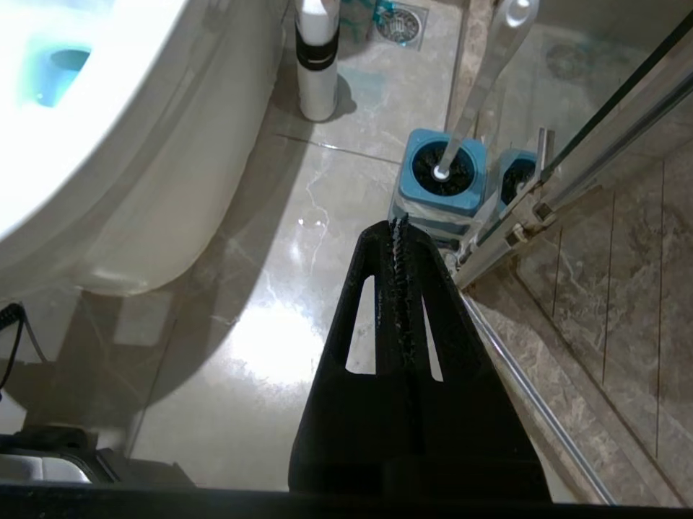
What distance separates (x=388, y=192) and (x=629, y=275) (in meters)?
0.395

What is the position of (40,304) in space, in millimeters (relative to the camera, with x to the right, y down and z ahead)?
(-451, 66, 675)

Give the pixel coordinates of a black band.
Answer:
(315, 57)

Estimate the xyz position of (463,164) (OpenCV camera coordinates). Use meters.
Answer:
(0.146, -0.119, 0.583)

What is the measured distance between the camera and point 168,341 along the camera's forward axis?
26.23 inches

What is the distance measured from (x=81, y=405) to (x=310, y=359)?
1.053 ft

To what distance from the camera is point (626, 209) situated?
2.475ft

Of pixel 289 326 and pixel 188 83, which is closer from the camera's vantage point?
pixel 188 83

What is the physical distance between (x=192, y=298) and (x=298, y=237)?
182 millimetres

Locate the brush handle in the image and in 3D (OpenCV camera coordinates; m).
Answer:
(497, 51), at (0.114, -0.159, 0.353)

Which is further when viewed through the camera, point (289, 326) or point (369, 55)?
point (369, 55)

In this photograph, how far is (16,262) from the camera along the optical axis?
1.015 feet

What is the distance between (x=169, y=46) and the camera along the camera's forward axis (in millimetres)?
344

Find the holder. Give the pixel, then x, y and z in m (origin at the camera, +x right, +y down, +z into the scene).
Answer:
(443,172), at (0.119, -0.108, 0.577)

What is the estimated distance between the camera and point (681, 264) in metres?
0.730

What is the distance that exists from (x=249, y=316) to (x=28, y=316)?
1.058ft

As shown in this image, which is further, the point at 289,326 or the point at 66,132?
the point at 289,326

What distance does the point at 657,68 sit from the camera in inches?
10.18

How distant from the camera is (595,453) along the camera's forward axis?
602 millimetres

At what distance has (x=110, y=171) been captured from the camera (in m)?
0.337
